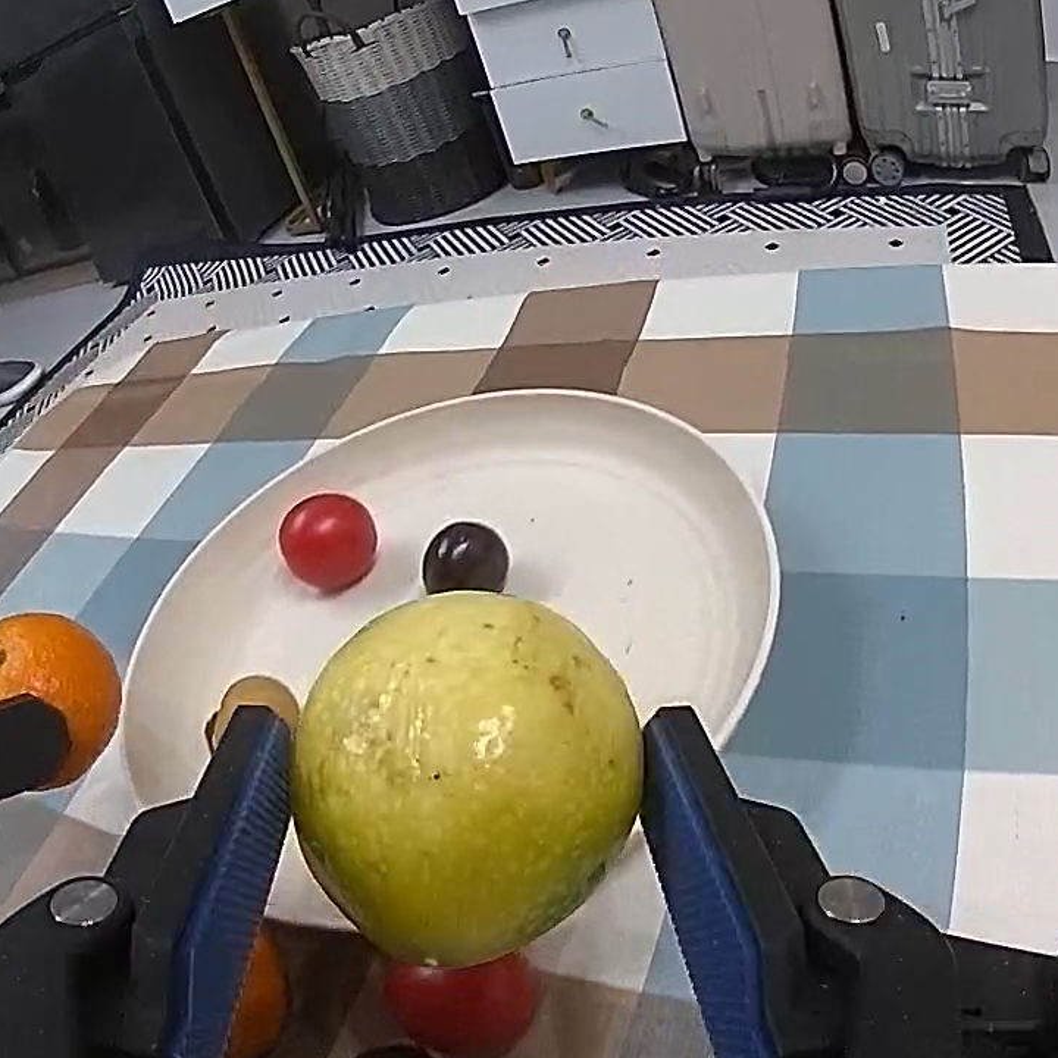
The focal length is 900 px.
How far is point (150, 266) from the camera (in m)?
2.28
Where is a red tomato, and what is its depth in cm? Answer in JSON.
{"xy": [326, 532], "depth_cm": 29.0}
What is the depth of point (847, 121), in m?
1.39
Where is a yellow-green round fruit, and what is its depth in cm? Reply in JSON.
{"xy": [465, 770], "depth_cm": 9.9}
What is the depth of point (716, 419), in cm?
31.8
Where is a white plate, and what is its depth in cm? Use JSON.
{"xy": [628, 525], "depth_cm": 28.2}
